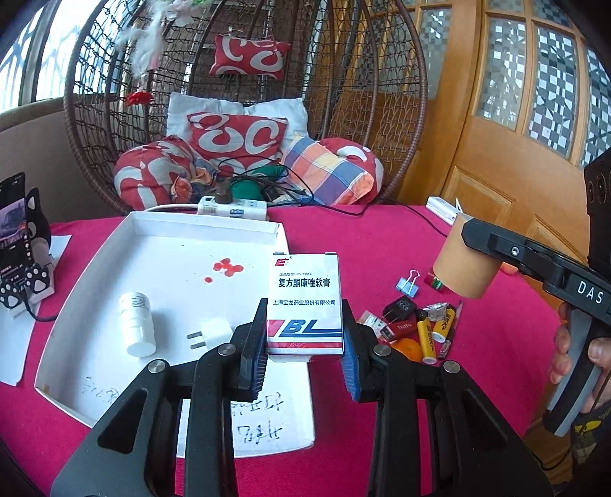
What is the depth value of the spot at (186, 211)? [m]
0.398 meters.
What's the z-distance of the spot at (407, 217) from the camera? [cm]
57.0 centimeters.
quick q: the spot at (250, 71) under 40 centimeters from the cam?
Nope.
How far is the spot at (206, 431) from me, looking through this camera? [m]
0.043 meters.
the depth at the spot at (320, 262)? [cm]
10.8 centimeters.
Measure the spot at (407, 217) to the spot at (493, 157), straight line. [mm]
354 millimeters.
